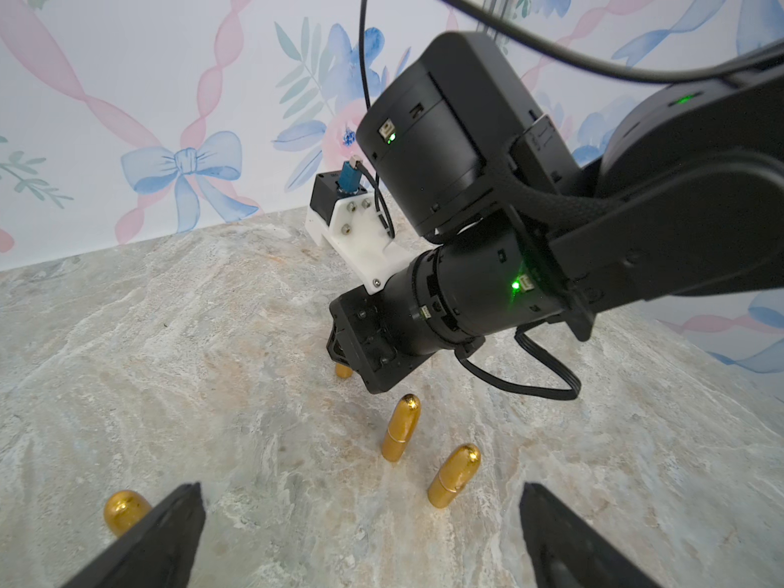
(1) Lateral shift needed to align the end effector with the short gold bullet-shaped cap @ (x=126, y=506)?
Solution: Roughly 12 centimetres to the left for the short gold bullet-shaped cap @ (x=126, y=506).
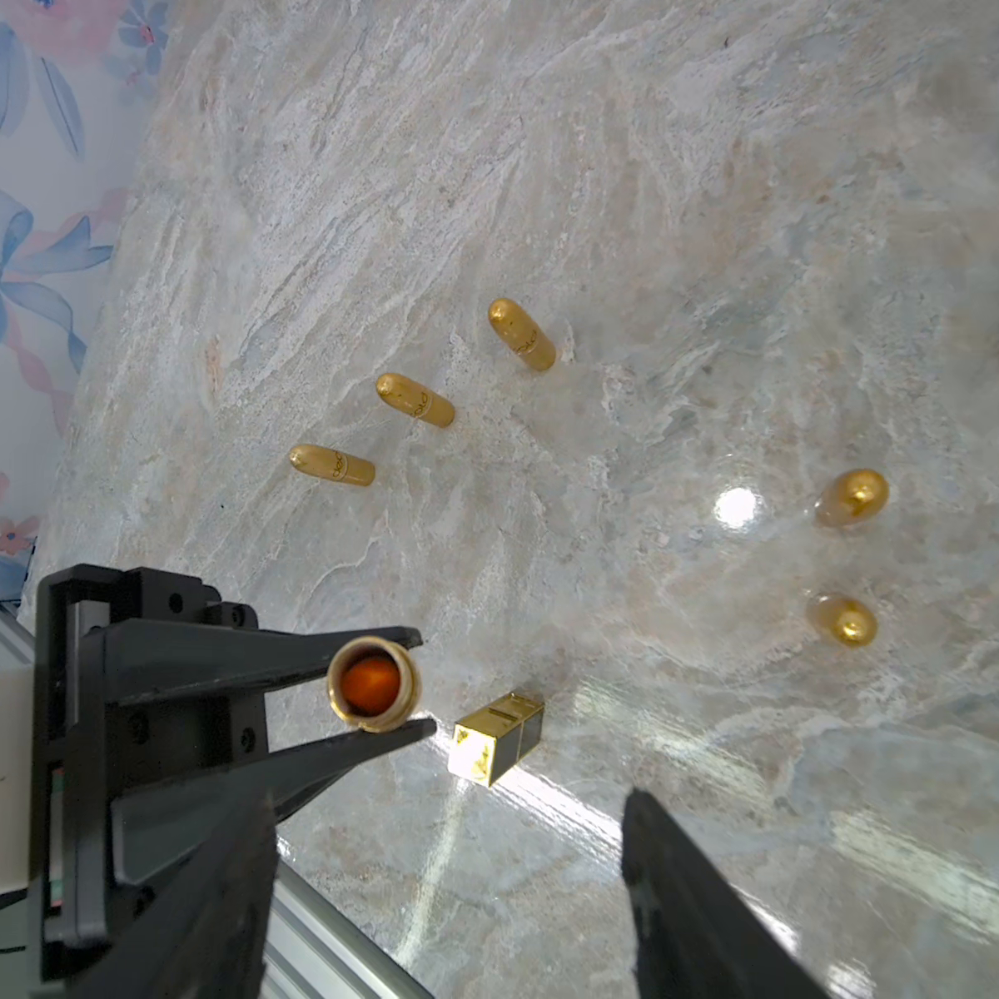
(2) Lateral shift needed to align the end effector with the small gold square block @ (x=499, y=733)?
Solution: Roughly 2 centimetres to the right for the small gold square block @ (x=499, y=733).
